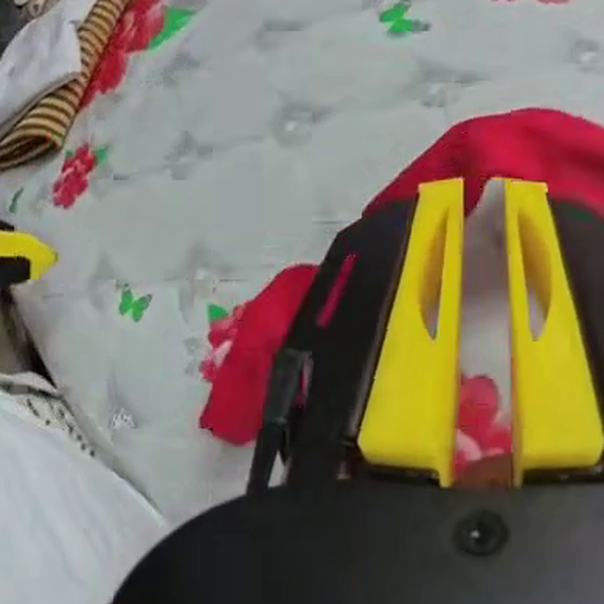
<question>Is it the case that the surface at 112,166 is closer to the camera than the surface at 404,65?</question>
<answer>No</answer>
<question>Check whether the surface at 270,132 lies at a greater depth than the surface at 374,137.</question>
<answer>Yes</answer>
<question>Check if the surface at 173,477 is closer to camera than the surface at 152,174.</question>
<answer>Yes</answer>
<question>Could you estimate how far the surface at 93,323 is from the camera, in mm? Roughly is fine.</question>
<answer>Roughly 390 mm</answer>
